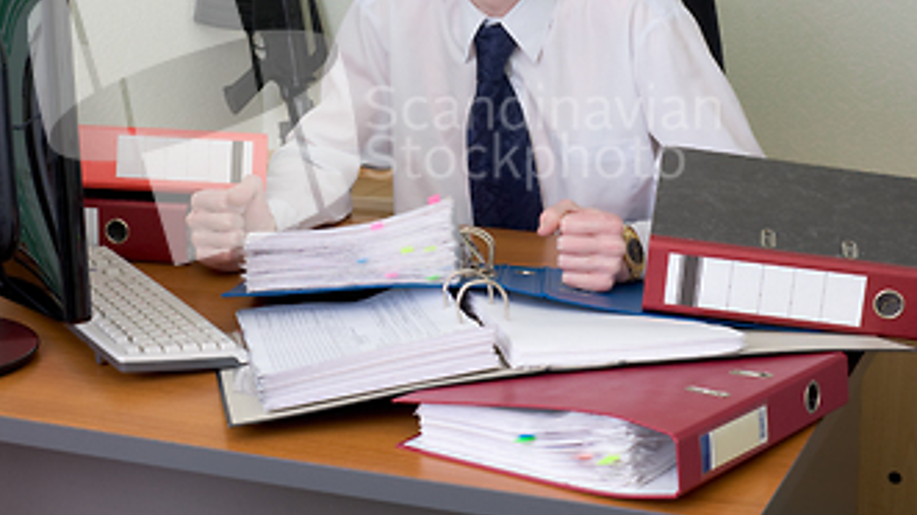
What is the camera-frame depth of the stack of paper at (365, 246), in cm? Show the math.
Edge pixels: (244, 279), (459, 238)
Real span parallel to the image plane ~ 20.9 cm
Apparent span = sqrt((459 - 244)**2 + (279 - 238)**2) = 219 px
Focal length ~ 1170 px
Distance from the camera = focal length * real span / apparent span = 1170 * 20.9 / 219 = 111.7 cm
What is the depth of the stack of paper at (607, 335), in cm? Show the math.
Edge pixels: (468, 305), (746, 341)
Real span parallel to the image plane ~ 22.6 cm
Apparent span = sqrt((746 - 468)**2 + (341 - 305)**2) = 280 px
Distance from the camera = focal length * real span / apparent span = 1170 * 22.6 / 280 = 94.4 cm
